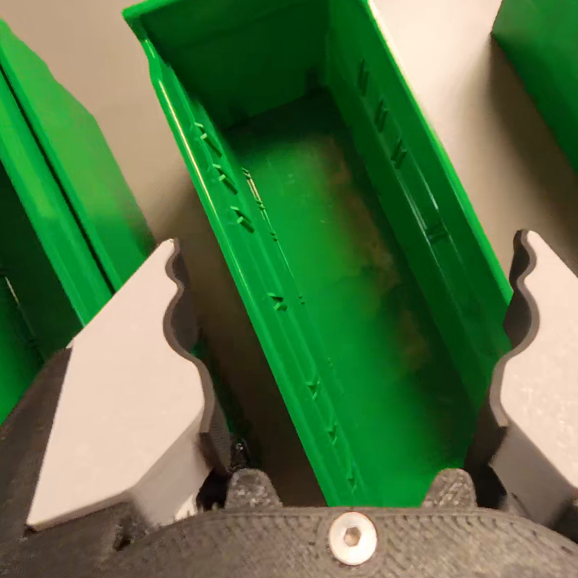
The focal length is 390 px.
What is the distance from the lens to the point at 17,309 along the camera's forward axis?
0.27m

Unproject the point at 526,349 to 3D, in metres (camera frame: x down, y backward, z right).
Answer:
(0.013, -0.076, 0.051)

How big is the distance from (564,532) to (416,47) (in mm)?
302

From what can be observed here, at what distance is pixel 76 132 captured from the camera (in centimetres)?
22.9

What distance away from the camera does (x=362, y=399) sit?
0.26 meters

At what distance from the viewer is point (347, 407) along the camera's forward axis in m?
0.26

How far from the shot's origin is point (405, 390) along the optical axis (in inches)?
9.98

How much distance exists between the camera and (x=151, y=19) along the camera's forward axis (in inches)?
7.32

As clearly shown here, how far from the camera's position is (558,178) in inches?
9.67

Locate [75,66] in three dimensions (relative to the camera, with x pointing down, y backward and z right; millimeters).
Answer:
(-157, -299, -144)

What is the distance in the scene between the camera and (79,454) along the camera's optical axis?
7.2 cm

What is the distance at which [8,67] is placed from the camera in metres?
0.19

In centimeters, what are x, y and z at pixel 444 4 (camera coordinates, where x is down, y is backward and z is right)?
(-20.8, -26.3, 11.5)
